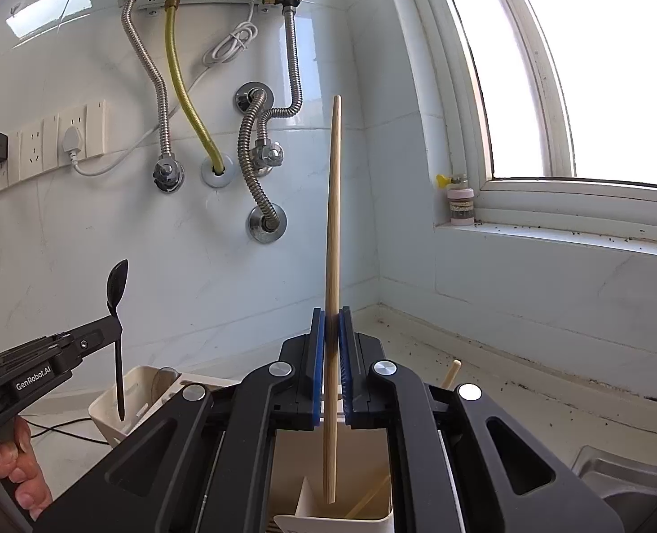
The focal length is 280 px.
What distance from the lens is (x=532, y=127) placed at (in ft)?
0.989

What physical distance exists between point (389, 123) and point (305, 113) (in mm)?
150

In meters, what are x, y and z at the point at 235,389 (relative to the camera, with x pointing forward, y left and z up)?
(0.072, 0.027, -0.037)

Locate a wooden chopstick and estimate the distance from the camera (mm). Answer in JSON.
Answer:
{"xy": [334, 212], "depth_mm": 132}

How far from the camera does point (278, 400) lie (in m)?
0.072

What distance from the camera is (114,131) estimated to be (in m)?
0.276

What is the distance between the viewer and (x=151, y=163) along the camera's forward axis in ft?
1.058

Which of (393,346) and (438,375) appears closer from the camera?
(438,375)

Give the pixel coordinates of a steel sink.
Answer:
[618,467]

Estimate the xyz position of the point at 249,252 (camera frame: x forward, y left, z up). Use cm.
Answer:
(43.0, 12.7, 2.2)

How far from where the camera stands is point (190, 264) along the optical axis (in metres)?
0.386

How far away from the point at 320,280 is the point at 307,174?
0.191 m

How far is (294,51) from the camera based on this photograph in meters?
0.328

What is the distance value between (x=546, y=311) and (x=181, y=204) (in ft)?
1.742

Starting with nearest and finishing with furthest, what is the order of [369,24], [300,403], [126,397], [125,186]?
1. [300,403]
2. [126,397]
3. [125,186]
4. [369,24]

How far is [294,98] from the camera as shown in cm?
35.1

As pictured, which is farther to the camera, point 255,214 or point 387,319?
point 387,319

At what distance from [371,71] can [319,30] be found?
0.141 meters

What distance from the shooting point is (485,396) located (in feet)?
0.208
